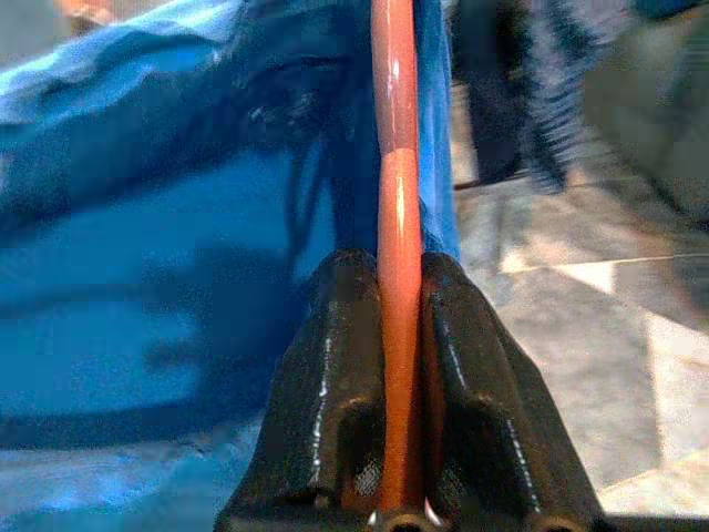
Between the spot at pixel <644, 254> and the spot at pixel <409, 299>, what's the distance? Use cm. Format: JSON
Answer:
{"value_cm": 113.7}
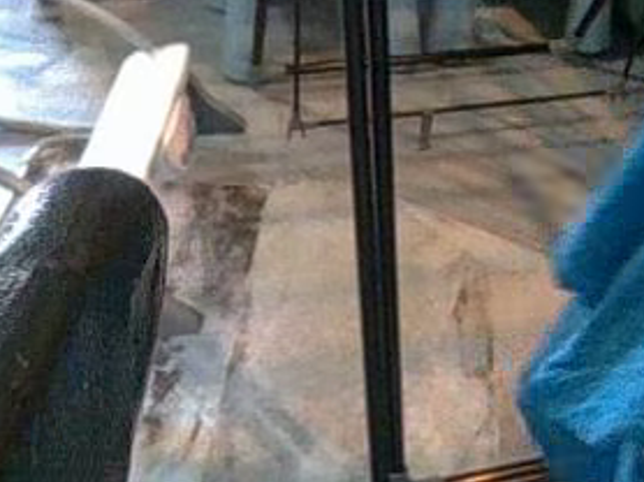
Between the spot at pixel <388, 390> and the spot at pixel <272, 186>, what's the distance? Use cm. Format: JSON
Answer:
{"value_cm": 49.1}
